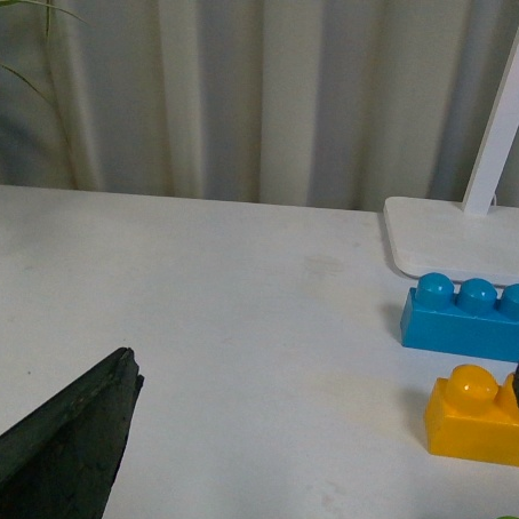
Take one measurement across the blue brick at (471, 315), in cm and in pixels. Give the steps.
Physical span ≈ 6.2 cm
Endpoints: (466, 355), (477, 277)
Apparent span = √((477 − 466)² + (355 − 277)²) = 79 px
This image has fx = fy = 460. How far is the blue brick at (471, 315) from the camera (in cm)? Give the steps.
Depth = focal length × physical span ÷ apparent span = 460 × 6.2 ÷ 79 = 36.1 cm
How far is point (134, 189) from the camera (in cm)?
64.5
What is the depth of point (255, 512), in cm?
24.7
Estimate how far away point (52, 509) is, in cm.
7.0
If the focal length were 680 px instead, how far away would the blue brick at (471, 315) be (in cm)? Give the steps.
Depth = focal length × physical span ÷ apparent span = 680 × 6.2 ÷ 79 = 53.4 cm
